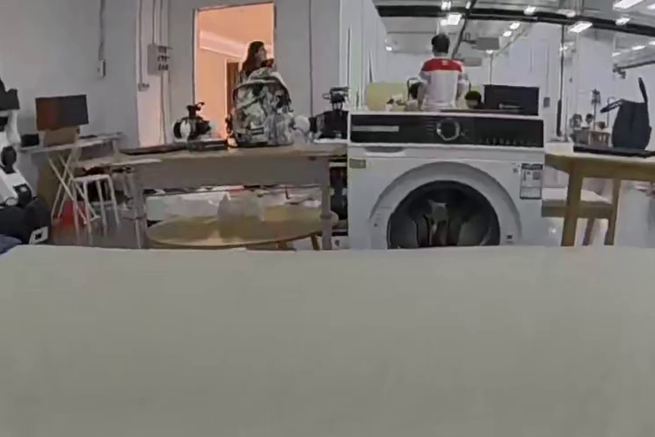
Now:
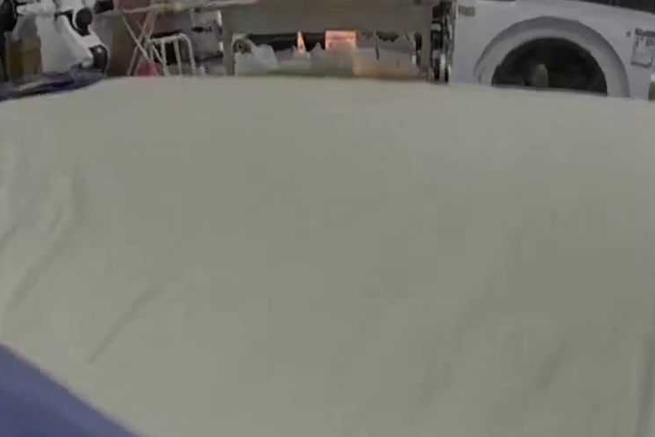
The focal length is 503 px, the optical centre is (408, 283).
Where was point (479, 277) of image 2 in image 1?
out of view
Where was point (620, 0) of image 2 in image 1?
[505, 138]
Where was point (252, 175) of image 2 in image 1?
[124, 393]
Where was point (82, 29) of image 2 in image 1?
[7, 167]
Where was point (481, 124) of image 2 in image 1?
[349, 308]
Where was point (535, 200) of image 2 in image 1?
[375, 409]
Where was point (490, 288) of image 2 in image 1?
out of view
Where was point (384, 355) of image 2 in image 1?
out of view
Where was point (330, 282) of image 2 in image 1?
out of view
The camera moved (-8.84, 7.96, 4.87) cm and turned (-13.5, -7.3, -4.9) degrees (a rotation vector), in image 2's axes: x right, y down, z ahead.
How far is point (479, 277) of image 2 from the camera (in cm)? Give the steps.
Match in image 1: out of view, so can't triangulate
Estimated depth ≈ 32.7 cm
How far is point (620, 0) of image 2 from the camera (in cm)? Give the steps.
Match in image 1: (505, 138)
Lens distortion: too large to triangulate
Estimated depth ≈ 119.2 cm
